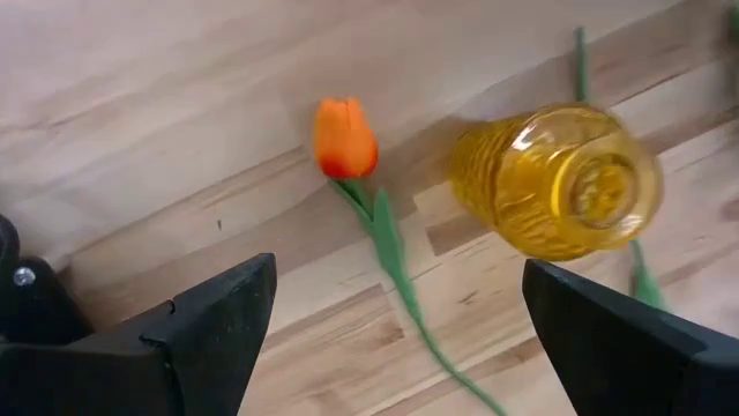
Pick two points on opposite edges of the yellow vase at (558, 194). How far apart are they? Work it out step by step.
Physical size ≈ 6.5 cm
Edge pixels: (538, 111), (575, 258)
Size in the image = sqrt((575 - 538)^2 + (258 - 111)^2) = 152 px
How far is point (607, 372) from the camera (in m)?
0.075
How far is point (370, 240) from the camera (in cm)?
23.8
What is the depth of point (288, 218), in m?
0.229
